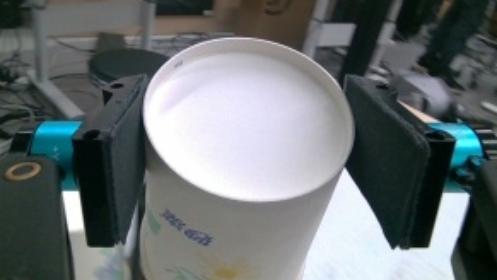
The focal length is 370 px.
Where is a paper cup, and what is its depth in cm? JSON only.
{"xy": [248, 118], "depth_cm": 9.6}
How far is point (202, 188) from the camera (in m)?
0.08
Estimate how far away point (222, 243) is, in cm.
8.7
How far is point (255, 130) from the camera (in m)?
0.09
